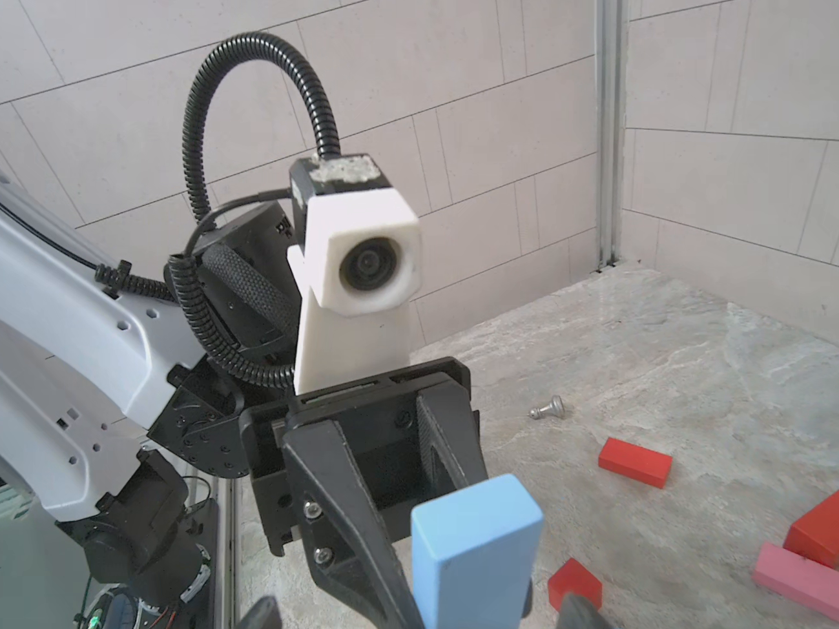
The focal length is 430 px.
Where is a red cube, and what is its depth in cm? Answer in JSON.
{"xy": [573, 578], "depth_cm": 34.3}
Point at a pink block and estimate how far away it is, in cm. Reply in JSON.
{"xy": [805, 581], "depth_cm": 31.7}
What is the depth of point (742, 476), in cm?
40.8
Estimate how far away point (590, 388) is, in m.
0.55
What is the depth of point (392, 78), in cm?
60.6
